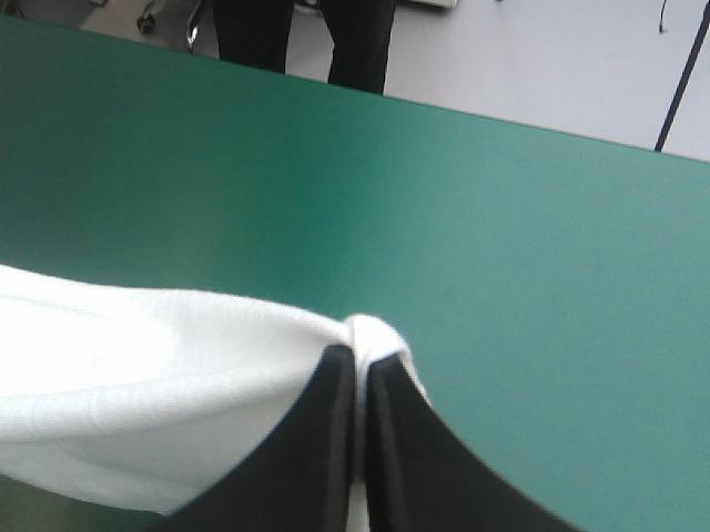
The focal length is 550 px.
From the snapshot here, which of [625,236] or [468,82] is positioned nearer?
[625,236]

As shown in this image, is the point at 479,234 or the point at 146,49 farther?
the point at 146,49

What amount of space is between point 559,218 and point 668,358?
0.162 meters

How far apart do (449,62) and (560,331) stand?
4.927ft

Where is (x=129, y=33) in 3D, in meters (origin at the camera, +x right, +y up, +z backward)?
(-0.838, 0.769, -2.059)

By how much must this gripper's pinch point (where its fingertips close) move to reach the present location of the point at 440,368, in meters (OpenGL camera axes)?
(0.076, -0.083, -0.368)

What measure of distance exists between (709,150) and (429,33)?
94.2 centimetres

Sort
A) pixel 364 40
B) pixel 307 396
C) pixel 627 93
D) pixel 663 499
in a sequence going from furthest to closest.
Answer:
pixel 627 93, pixel 364 40, pixel 663 499, pixel 307 396

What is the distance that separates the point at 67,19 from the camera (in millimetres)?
2130

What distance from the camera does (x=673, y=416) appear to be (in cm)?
45.2

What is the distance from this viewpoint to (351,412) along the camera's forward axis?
0.303ft

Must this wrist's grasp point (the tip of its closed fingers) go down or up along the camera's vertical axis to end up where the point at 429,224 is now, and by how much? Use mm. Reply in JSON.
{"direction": "up", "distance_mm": 48}

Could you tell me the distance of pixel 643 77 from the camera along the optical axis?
68.39 inches

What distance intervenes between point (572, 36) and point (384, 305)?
1686 millimetres

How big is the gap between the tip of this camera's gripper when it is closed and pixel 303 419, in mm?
37

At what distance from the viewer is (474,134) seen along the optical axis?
0.629m

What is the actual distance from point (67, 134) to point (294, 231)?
0.323 m

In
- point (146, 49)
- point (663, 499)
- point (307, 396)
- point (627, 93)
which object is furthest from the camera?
point (627, 93)

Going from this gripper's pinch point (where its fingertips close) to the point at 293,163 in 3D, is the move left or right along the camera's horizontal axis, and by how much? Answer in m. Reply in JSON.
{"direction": "left", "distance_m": 0.071}

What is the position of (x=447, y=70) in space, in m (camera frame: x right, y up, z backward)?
(0.308, 0.561, -1.816)

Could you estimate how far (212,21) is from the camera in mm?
1989

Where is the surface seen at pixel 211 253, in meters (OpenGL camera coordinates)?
(-0.148, -0.014, -0.569)

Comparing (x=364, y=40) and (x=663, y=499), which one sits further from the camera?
(x=364, y=40)

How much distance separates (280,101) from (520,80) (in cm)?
130.2

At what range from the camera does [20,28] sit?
0.790 m

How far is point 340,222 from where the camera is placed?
58.0 cm

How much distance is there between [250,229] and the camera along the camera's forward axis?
22.90 inches
